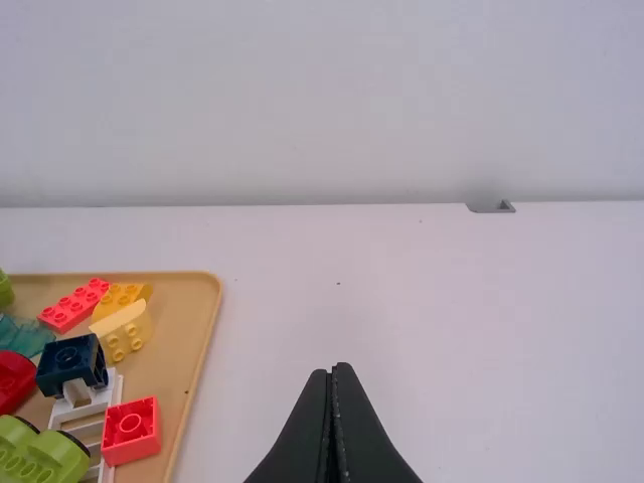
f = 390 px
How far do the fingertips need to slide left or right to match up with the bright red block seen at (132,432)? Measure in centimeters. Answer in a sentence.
The sideways correction needed to align the end effector with the bright red block seen at (132,432) is 13 centimeters left.
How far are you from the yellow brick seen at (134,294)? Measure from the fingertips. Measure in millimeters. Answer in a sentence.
The distance separating the yellow brick seen at (134,294) from the fingertips is 331 millimeters.
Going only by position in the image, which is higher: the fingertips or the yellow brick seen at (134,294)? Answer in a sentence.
The yellow brick seen at (134,294) is higher in the image.
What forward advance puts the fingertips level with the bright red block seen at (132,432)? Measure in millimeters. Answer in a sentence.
The gripper's remaining advance to be level with the bright red block seen at (132,432) is 102 millimeters.
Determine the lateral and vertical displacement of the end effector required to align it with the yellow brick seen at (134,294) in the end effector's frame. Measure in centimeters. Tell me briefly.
The gripper should go 19 centimeters left and 13 centimeters down.
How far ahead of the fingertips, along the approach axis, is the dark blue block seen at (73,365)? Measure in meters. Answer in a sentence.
In the gripper's forward direction, the gap from the tips to the dark blue block seen at (73,365) measures 0.13 meters.
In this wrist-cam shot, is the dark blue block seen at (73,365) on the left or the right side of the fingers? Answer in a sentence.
The lateral correction needed for the dark blue block seen at (73,365) is to the left.
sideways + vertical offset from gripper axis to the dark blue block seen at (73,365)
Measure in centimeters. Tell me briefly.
Move the gripper 17 centimeters left and 11 centimeters down.
